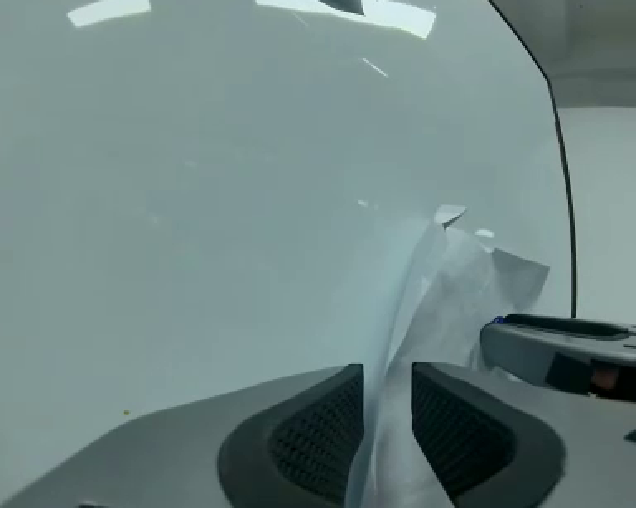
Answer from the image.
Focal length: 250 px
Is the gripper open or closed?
The gripper is partly open, with a gap between its fingers.
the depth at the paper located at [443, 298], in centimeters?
About 13.1 centimetres
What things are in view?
A crumpled white sheet, a glossy white surface, two dark textured gripper fingers, and a grey and black object at the right edge are in view.
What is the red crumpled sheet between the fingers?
The crumpled sheet between the fingers is white, not red, and looks like paper.
